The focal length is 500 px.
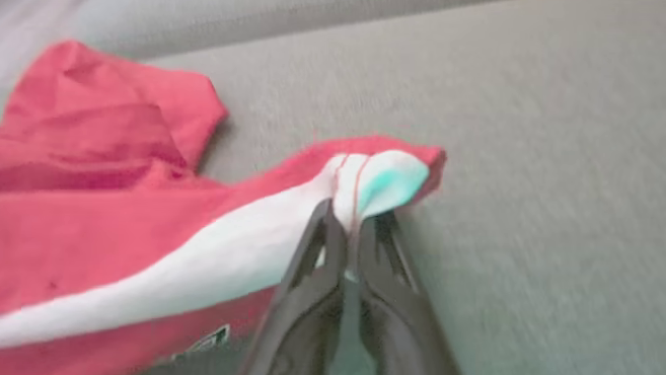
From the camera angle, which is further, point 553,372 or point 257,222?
point 553,372

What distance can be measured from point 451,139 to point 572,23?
175mm

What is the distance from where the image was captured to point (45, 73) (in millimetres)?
281

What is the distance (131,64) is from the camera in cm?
29.8

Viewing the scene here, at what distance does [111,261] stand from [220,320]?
1.50 inches

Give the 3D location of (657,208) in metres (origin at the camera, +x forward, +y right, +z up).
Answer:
(0.199, 0.132, -0.009)

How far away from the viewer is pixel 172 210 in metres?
0.158

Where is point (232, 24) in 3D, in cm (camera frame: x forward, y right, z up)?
(56.9, -11.4, 18.6)

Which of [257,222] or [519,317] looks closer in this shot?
[257,222]

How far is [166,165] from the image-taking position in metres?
0.207

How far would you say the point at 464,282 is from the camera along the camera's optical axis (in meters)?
0.186

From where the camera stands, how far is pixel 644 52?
0.298 meters

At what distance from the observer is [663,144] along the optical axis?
228 millimetres

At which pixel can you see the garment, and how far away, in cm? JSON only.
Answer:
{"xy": [102, 245], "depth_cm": 15.2}

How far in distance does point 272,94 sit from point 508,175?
15.3 cm

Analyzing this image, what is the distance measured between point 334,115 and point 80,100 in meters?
0.130

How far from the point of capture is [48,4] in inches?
71.49

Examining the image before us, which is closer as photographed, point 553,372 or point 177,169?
point 553,372
